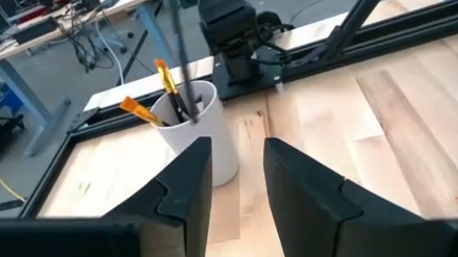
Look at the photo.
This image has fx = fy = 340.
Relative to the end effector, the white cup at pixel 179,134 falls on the left.
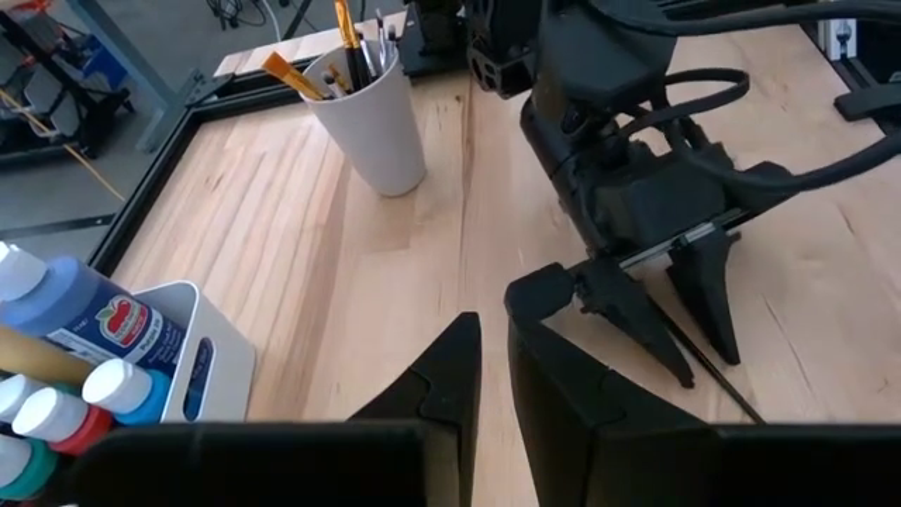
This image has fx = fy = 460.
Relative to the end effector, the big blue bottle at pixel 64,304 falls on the left.
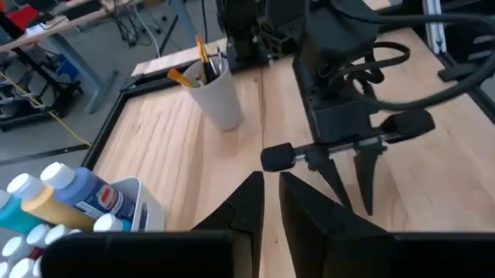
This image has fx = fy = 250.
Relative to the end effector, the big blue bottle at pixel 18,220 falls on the left.
